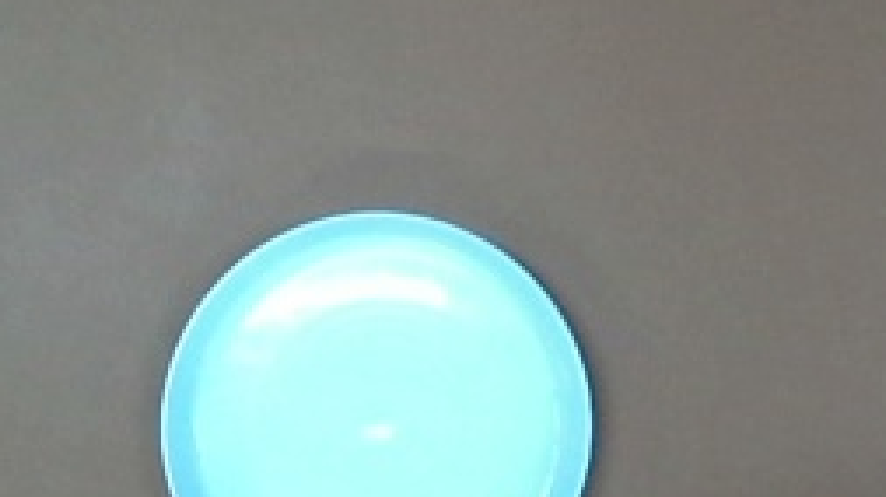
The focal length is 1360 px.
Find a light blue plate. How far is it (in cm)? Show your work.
Position in the image: (379, 407)
Edges: (162, 427), (590, 427)
Size in the image = 590 - 162 = 428 px
True size ≈ 18.4 cm
Depth = focal length · true size / size in the image = 1360 · 18.4 / 428 = 58.5 cm
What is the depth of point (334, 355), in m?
0.598
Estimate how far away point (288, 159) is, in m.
0.607
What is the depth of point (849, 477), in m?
0.608
